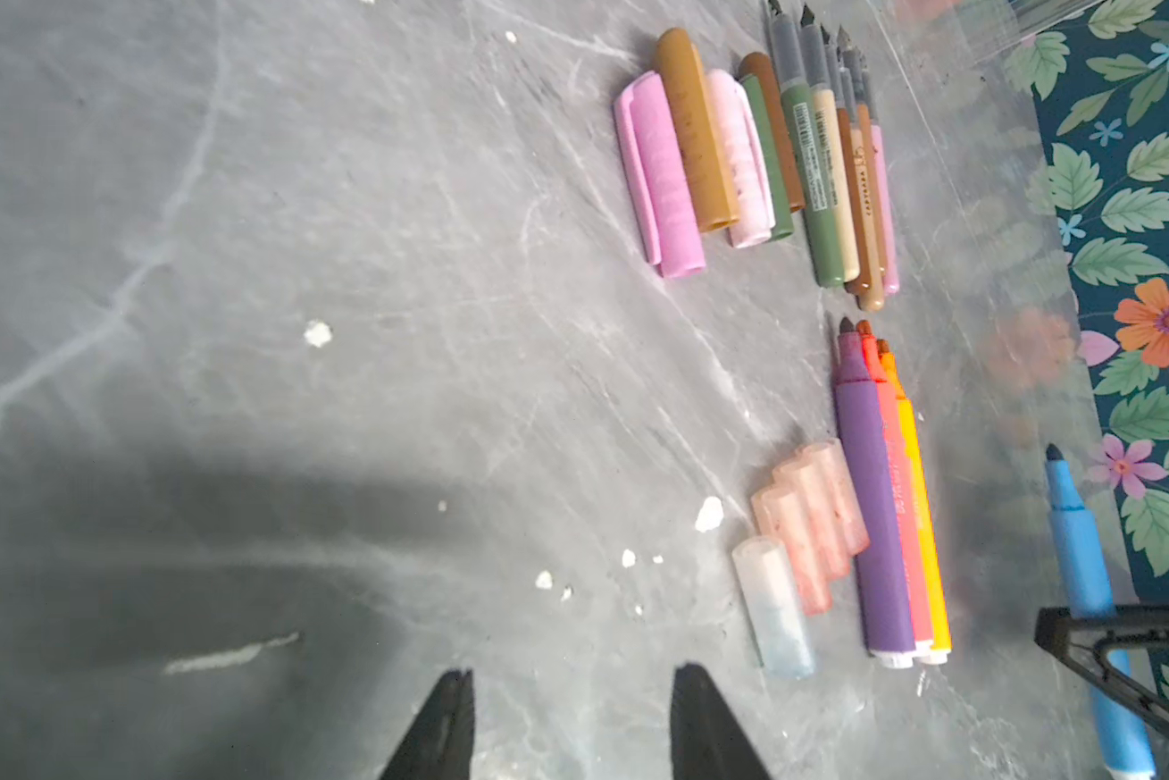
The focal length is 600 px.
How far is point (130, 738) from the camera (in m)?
0.087
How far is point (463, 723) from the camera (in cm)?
8.6
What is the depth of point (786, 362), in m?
0.224
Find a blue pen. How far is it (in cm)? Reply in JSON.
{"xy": [1127, 753], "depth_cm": 23.3}
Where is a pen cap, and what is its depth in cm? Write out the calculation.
Location: (639, 110)
Edge pixels: (634, 81), (679, 276)
Apparent size = √((679 − 634)² + (276 − 81)²) = 200 px
Actual size ≈ 5.6 cm
Distance = focal length × actual size ÷ apparent size = 600 × 5.6 ÷ 200 = 16.8 cm
